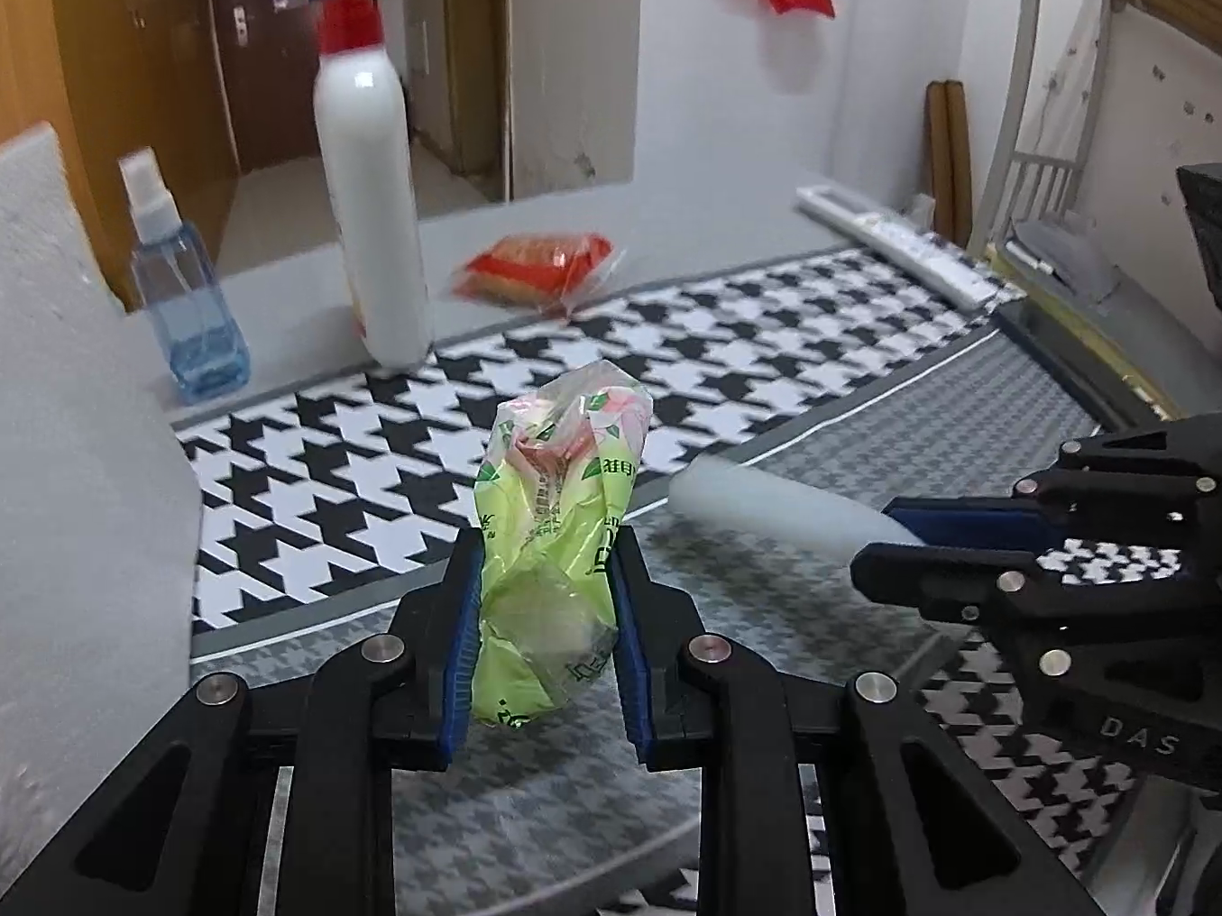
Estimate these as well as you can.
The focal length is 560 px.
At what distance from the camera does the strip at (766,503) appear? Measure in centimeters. 15.1 cm
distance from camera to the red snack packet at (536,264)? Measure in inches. 11.6 in
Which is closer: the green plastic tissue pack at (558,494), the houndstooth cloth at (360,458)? The green plastic tissue pack
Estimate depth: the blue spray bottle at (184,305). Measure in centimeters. 22.0 cm
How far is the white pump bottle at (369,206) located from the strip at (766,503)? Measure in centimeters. 18.1 cm
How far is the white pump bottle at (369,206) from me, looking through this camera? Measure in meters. 0.206 m
